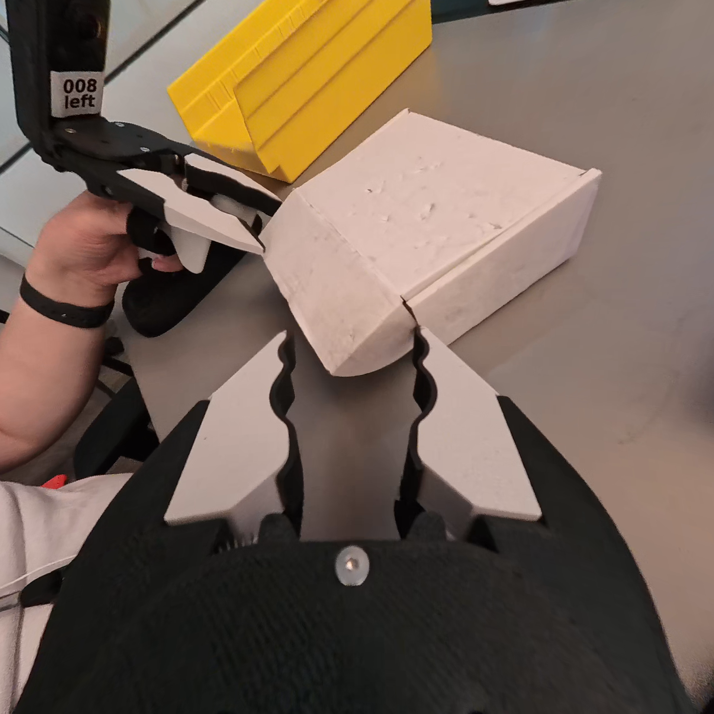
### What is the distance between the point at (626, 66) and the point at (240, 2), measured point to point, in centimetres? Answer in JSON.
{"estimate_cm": 313.7}

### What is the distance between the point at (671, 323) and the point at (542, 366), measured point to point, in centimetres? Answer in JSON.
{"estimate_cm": 5.9}

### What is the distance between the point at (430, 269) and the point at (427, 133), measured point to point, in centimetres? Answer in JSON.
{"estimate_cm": 11.8}

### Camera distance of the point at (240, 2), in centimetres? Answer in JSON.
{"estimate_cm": 211.9}

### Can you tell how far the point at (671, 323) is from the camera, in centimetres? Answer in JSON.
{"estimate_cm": 14.4}

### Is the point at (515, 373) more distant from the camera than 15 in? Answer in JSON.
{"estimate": false}

